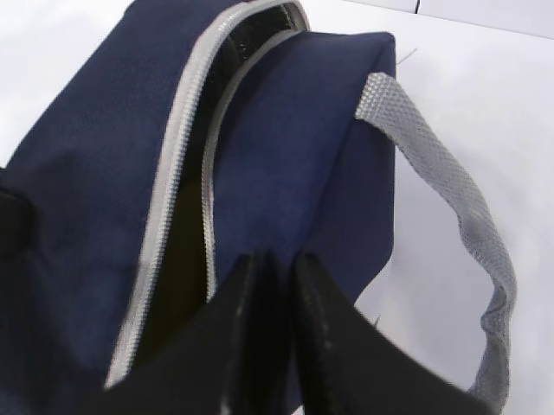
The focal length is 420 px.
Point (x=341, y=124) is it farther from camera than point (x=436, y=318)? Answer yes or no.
No.
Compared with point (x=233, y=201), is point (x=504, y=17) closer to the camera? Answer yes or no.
No.
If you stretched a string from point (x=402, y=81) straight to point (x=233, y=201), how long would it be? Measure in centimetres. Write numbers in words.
Thirty-five centimetres.
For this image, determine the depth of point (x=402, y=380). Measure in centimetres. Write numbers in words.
Six centimetres.
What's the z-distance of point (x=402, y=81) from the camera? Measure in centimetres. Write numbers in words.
Forty-three centimetres.
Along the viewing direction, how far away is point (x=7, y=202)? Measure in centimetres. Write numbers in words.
Thirteen centimetres.
